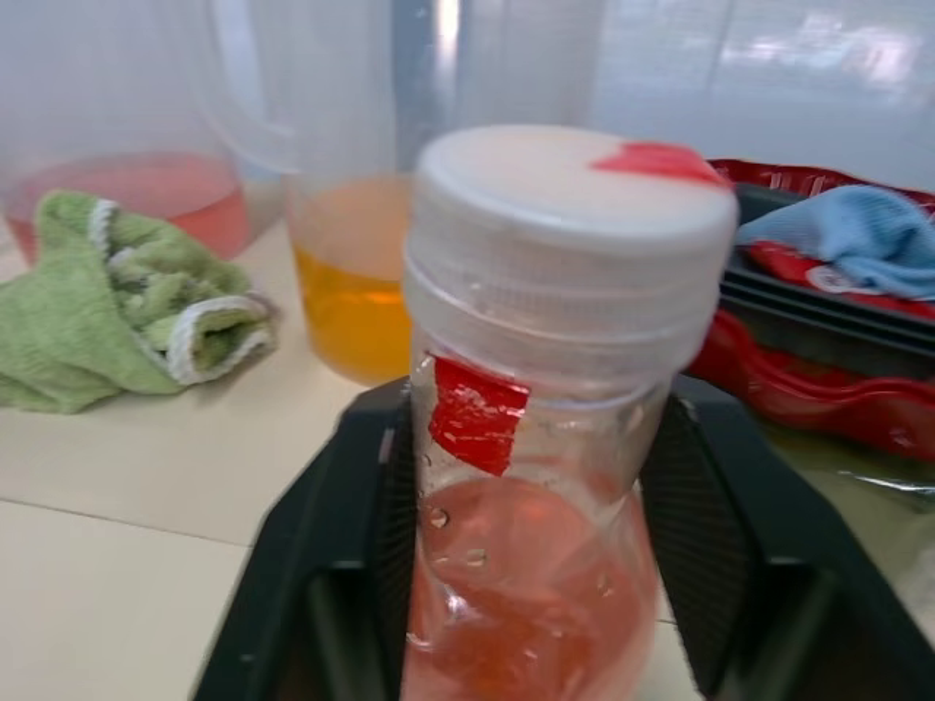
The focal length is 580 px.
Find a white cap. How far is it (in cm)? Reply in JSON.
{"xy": [566, 249], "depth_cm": 5.6}
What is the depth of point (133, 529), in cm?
24.4
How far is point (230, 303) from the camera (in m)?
0.325
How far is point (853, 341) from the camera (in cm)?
21.2
